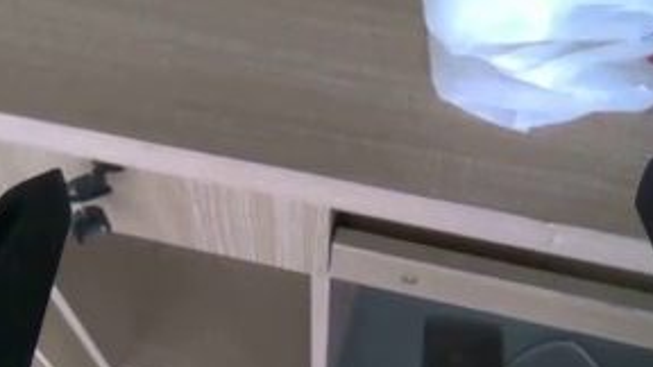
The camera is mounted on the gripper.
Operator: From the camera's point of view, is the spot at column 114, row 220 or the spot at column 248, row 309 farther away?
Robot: The spot at column 248, row 309, I'd say.
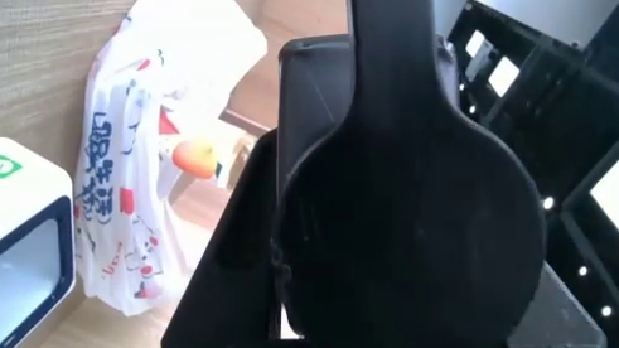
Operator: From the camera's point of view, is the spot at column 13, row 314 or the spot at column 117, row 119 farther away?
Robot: The spot at column 117, row 119, I'd say.
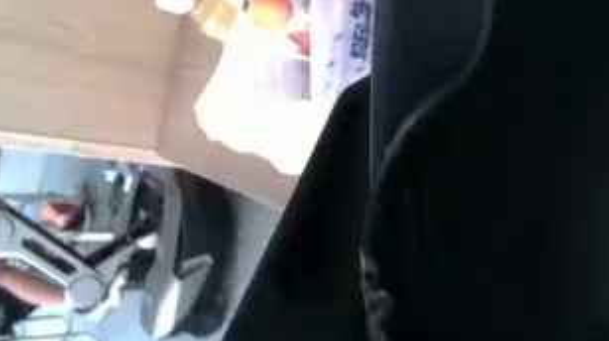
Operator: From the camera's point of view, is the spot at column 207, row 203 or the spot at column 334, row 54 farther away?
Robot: The spot at column 207, row 203, I'd say.
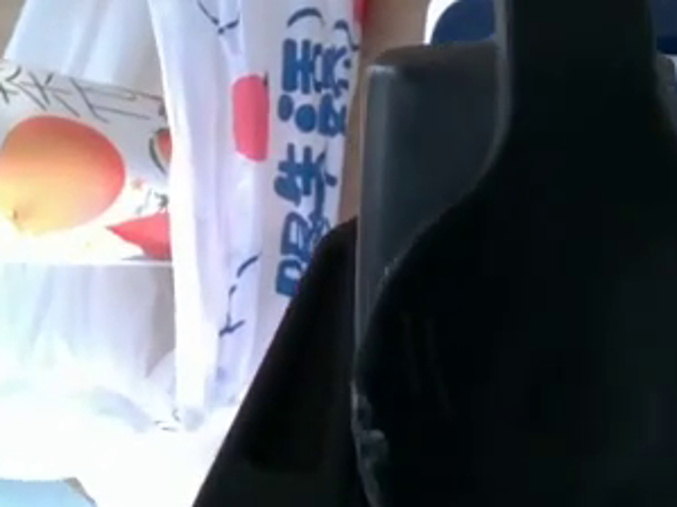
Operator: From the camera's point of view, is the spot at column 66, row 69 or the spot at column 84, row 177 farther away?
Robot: The spot at column 66, row 69, I'd say.
